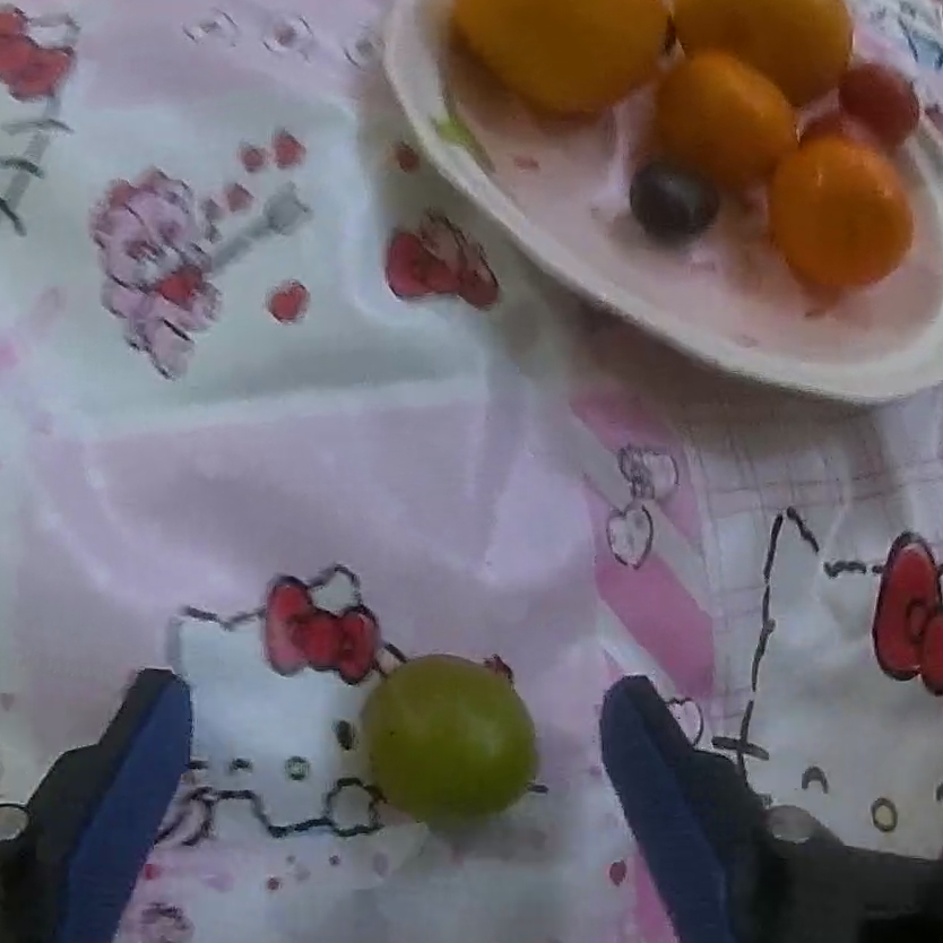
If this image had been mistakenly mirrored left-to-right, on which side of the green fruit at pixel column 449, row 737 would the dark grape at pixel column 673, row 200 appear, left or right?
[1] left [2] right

[1]

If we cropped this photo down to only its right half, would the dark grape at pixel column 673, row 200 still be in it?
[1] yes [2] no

[1]

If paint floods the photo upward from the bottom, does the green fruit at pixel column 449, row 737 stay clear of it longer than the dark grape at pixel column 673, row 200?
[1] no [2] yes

[1]

